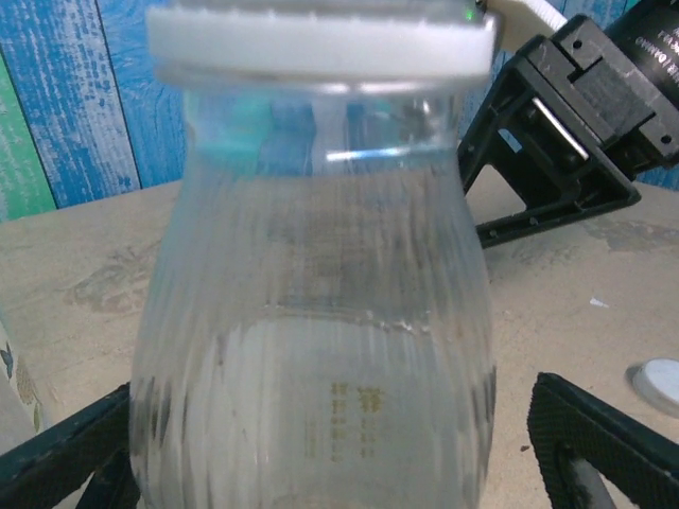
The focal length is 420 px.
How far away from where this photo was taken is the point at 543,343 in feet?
0.91

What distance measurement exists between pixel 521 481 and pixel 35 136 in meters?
0.53

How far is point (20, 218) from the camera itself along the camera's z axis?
16.84 inches

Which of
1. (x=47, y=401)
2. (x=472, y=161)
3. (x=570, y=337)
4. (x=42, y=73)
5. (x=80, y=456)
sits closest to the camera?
(x=80, y=456)

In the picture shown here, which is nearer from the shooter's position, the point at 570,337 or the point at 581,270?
the point at 570,337

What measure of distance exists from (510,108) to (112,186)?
0.49m

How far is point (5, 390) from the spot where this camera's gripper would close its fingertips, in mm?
159

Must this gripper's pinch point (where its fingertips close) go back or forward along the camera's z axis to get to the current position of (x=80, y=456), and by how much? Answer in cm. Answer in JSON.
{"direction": "back", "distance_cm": 2.7}

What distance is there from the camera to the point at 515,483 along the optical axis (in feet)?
0.64

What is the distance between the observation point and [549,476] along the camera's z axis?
8.6 centimetres

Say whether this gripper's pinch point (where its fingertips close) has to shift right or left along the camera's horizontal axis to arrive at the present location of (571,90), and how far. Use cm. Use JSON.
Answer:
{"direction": "right", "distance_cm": 7.7}

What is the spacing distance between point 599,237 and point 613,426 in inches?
16.28

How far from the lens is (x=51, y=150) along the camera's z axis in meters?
0.45

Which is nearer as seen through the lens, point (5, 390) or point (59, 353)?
point (5, 390)

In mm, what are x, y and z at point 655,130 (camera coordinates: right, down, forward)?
(107, -42, 140)

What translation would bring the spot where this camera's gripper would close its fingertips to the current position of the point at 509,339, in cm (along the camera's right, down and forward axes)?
(11.4, 2.4, 18.5)

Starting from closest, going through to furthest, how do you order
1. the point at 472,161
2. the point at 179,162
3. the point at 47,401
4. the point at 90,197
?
the point at 472,161, the point at 47,401, the point at 90,197, the point at 179,162

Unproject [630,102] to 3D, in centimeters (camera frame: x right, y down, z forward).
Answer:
(10.0, -5.3, 14.1)

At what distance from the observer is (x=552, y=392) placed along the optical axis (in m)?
0.08

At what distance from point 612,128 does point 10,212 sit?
537 mm

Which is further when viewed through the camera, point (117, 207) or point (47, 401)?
point (117, 207)

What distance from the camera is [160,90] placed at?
0.50 meters

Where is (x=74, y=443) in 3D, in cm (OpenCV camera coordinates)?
(-4.4, 3.1, 6.7)

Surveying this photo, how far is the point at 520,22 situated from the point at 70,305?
0.34 metres

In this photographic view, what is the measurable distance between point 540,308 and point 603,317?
1.73 inches

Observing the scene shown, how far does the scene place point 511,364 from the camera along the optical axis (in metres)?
0.26

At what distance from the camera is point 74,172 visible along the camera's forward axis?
467 mm
